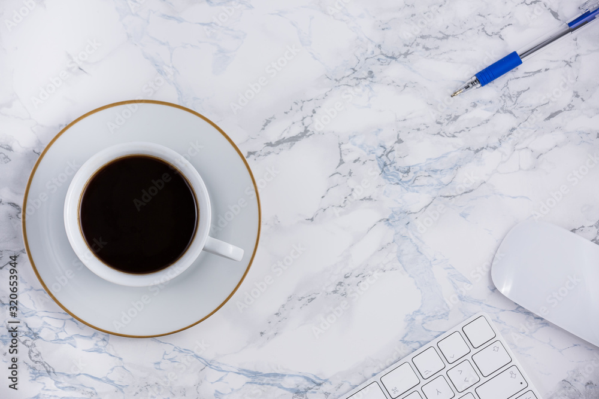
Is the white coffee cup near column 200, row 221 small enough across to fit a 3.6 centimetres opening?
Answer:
No
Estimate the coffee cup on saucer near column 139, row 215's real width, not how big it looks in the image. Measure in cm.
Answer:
~8.3 centimetres
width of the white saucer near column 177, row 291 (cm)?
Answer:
~14.0 centimetres
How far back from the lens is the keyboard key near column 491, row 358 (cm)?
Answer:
~34.3 centimetres
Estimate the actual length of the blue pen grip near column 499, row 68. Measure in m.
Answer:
~0.031 metres
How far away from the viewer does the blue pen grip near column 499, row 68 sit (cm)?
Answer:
~34.4 centimetres
